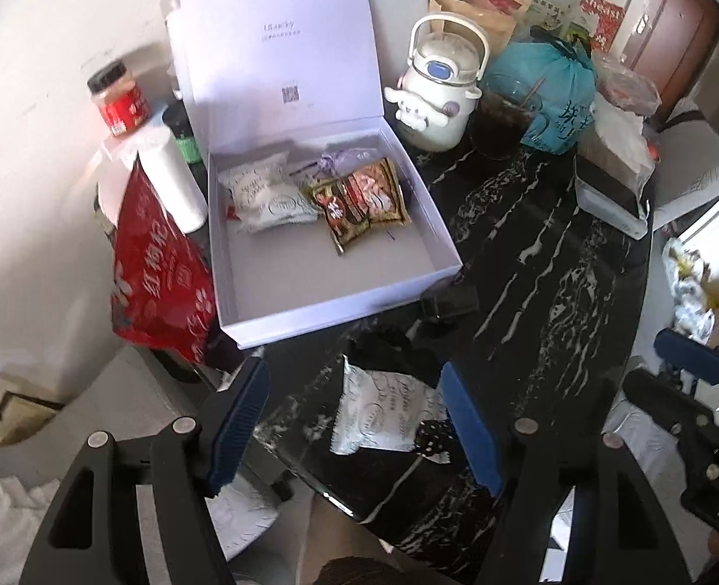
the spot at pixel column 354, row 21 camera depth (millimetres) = 312
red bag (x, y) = column 162, row 270
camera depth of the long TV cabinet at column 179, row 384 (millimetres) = Not visible
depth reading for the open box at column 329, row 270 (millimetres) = 380
